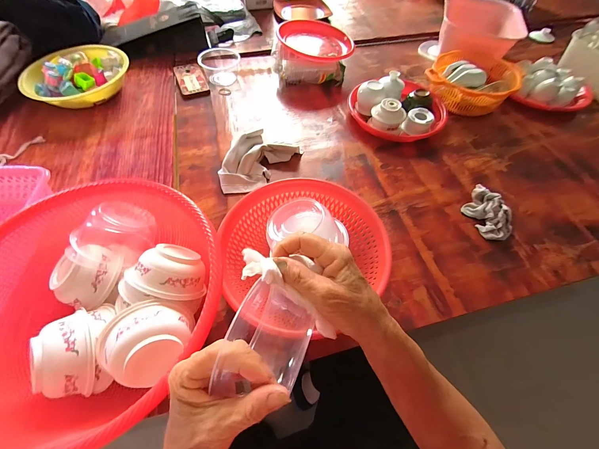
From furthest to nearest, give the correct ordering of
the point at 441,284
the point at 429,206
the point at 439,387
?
the point at 429,206
the point at 441,284
the point at 439,387

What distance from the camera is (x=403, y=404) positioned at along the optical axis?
25.7cm

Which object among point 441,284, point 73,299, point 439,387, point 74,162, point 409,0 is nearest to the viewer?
point 439,387

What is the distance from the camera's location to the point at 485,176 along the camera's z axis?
0.59m

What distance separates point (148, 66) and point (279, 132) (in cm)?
49.5

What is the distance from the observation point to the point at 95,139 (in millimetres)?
642

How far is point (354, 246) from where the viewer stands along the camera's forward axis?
47.3 cm

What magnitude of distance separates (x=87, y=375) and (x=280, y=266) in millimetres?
294

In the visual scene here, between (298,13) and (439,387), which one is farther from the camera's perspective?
(298,13)

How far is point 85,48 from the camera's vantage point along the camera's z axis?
2.428ft

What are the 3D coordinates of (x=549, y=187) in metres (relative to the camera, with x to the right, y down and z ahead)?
(0.565, -0.085, 0.598)

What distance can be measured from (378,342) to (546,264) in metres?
0.48

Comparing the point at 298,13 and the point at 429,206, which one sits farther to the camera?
the point at 298,13

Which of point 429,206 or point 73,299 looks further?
point 429,206

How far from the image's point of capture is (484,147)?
0.64 m

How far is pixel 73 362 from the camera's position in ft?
1.04

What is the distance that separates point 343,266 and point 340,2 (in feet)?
4.27

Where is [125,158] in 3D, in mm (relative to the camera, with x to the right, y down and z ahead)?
(-399, -150, 606)

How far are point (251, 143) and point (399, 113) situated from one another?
0.36 m

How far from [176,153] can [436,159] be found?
0.62 m

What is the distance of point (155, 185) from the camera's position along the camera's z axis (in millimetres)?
422

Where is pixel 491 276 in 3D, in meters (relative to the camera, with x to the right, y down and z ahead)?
(0.343, 0.093, 0.473)

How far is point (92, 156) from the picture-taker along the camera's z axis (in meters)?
0.61
